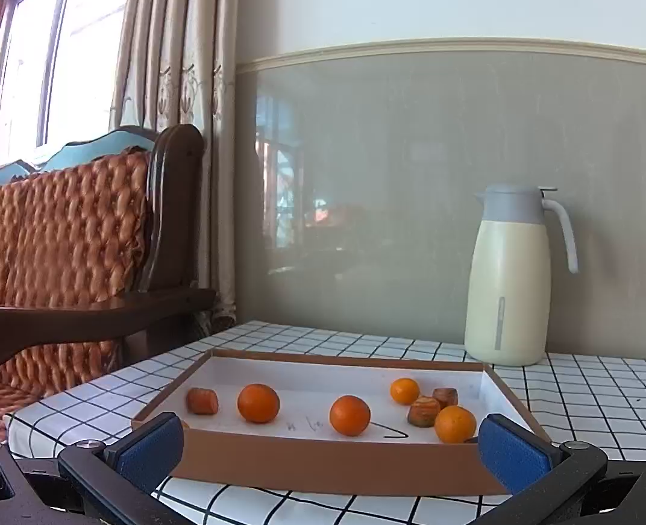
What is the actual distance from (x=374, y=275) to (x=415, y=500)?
1.917 feet

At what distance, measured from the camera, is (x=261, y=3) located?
95.1 cm

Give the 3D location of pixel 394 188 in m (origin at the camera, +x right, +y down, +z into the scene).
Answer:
(0.134, -0.140, 0.842)

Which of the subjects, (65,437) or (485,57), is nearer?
(65,437)

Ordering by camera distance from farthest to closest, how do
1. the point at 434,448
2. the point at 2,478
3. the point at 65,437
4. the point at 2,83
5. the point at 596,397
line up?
the point at 2,83 > the point at 596,397 > the point at 65,437 > the point at 434,448 > the point at 2,478

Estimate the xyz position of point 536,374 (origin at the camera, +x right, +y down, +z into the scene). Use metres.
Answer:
(0.313, 0.158, 0.595)

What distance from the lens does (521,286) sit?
62.6 centimetres

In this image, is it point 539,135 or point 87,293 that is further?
point 87,293

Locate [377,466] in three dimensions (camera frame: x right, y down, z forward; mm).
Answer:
(40, 149, 306)

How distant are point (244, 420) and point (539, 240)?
49.1cm

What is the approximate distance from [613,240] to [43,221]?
1227 millimetres

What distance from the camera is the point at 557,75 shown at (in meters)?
0.708

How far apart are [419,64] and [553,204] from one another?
1.263 feet

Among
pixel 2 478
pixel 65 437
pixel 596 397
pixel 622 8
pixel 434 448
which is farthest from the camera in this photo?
pixel 622 8

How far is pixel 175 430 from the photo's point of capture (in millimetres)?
124

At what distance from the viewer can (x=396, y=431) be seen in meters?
0.421

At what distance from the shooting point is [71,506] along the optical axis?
76 millimetres

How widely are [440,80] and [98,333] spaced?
0.738 m

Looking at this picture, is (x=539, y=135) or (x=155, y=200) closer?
(x=539, y=135)

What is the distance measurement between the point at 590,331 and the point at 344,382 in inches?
19.55

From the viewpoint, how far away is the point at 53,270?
881 millimetres

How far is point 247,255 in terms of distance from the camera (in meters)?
0.969

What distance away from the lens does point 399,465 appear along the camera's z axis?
0.305 m
